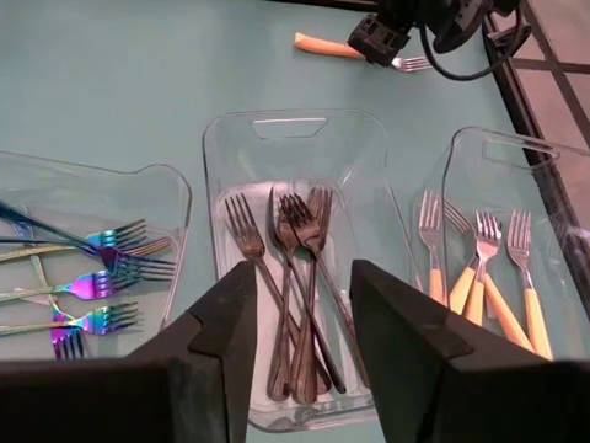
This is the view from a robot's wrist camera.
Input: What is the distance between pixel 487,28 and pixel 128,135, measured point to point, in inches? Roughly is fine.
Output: 22 in
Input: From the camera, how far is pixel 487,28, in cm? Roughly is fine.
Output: 63 cm
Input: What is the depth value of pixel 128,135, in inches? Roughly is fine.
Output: 18 in
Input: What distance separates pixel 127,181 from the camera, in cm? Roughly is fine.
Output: 42 cm
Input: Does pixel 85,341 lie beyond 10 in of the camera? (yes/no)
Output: yes
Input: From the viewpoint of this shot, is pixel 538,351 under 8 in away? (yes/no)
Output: no
